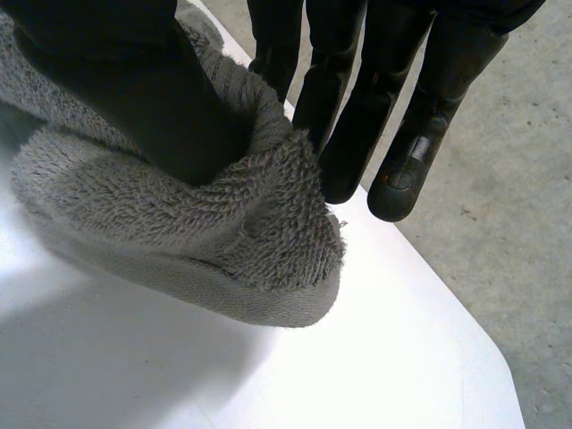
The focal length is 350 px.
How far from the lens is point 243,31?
71.4cm

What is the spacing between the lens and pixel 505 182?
1.849 feet

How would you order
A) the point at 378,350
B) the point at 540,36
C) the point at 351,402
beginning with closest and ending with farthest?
1. the point at 351,402
2. the point at 378,350
3. the point at 540,36

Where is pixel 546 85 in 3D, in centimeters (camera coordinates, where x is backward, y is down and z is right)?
(-51.9, -18.8, 39.2)

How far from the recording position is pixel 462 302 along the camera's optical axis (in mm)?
625

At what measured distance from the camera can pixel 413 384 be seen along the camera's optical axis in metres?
0.314

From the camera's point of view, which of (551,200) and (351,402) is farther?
(551,200)

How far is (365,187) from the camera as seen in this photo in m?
0.664

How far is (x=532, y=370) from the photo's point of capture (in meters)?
0.594

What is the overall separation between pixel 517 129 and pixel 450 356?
367 mm

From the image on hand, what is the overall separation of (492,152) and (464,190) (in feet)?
0.243

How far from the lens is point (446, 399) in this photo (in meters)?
0.342

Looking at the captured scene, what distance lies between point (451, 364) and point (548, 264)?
0.944 ft

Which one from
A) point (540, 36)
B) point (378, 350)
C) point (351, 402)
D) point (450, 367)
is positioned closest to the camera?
point (351, 402)

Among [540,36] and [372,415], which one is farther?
[540,36]

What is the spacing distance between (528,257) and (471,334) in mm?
161

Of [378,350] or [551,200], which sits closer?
[378,350]

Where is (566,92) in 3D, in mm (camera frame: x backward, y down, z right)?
(-510, -174, 415)

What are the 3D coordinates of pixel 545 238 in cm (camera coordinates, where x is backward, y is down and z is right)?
(-55.3, 4.2, 41.7)

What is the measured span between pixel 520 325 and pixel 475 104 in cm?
37.9

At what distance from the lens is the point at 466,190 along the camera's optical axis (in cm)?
59.0

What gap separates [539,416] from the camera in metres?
0.601

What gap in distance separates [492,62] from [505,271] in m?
0.339
